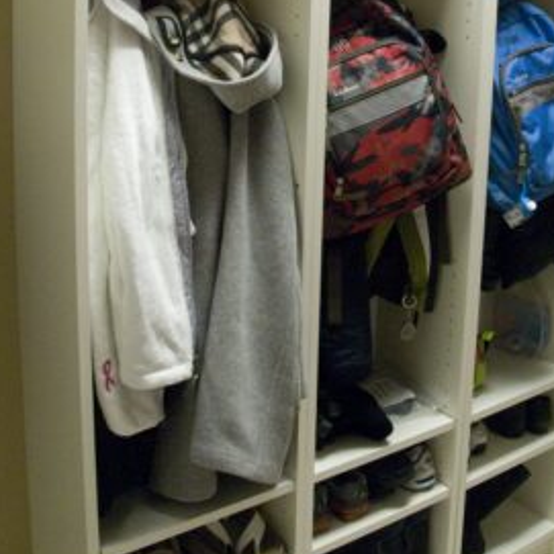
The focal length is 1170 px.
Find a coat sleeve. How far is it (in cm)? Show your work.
Location: (140, 221)
Endpoints: (119, 21), (156, 385)
Size in the image = sqrt((156 - 119)^2 + (385 - 21)^2) = 366 px
True size ≈ 54.5 cm
Depth = focal length * true size / size in the image = 1170 * 54.5 / 366 = 174.2 cm
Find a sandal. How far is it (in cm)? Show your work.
Location: (236, 546)
Endpoints: (182, 542), (285, 546)
Size in the image = sqrt((285 - 182)^2 + (546 - 542)^2) = 103 px
True size ≈ 17.5 cm
Depth = focal length * true size / size in the image = 1170 * 17.5 / 103 = 198.8 cm
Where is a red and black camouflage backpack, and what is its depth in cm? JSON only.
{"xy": [383, 109], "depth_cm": 200.0}
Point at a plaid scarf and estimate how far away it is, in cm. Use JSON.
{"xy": [213, 19], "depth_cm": 187.9}
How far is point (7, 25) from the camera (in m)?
1.913
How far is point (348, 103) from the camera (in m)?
1.986
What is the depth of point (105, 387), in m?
1.746
